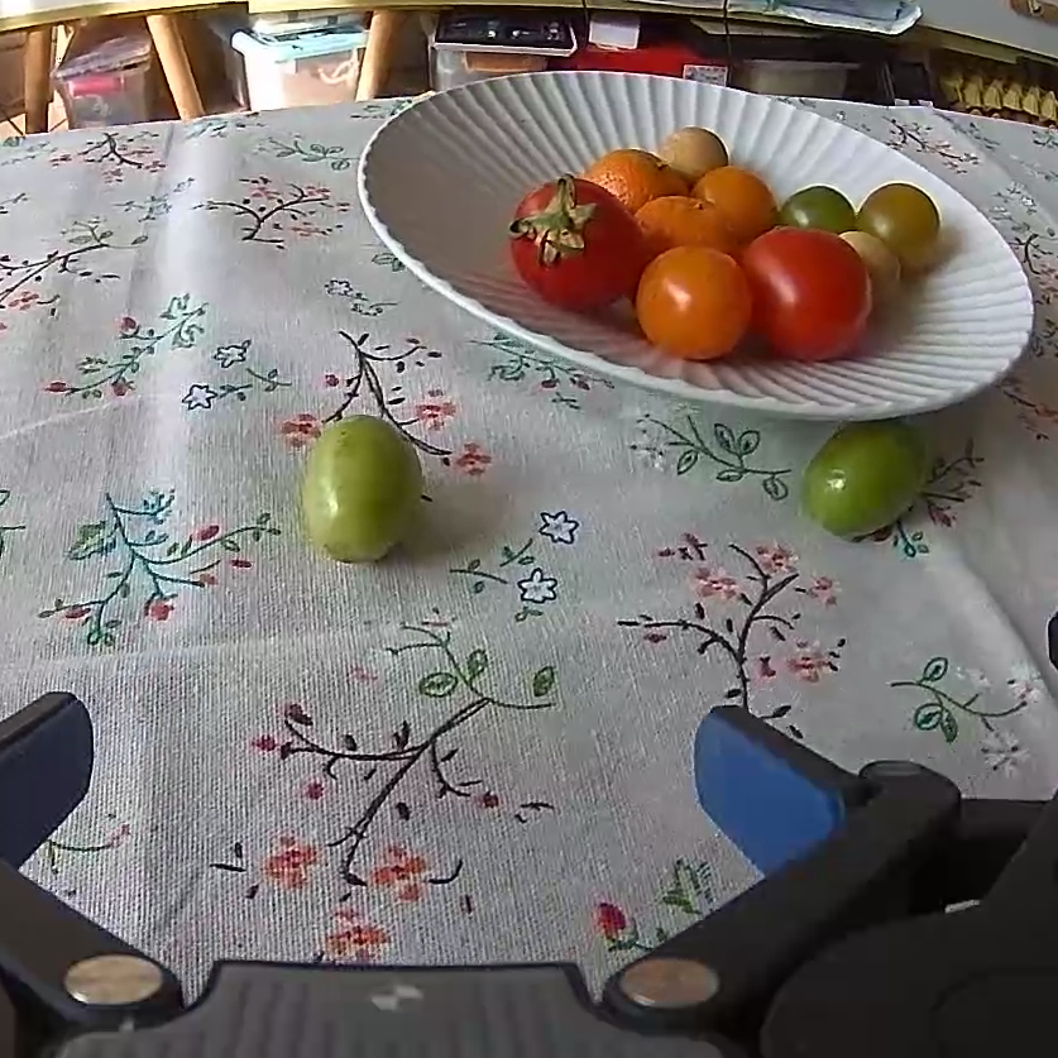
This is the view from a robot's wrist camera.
In the picture, is the red tomato seen at x=812, y=285 further left or further right than the green fruit seen at x=362, y=478?
right
Tell me whether the green fruit seen at x=362, y=478 needs to go down or up in the image to reach the white ribbed plate seen at x=446, y=171.
up
Find the white ribbed plate seen at x=446, y=171 in the image. Is the orange seen at x=748, y=194 to the right or left of it?
right
Does the green fruit seen at x=362, y=478 measure narrower than 40mm? (yes/no)
yes
Up or down: where is the red tomato seen at x=812, y=285 in the image relative to the green fruit seen at x=362, y=478?
up
can you tell me if the green fruit seen at x=362, y=478 is down or up from the orange seen at x=748, y=194 in the picture?
down
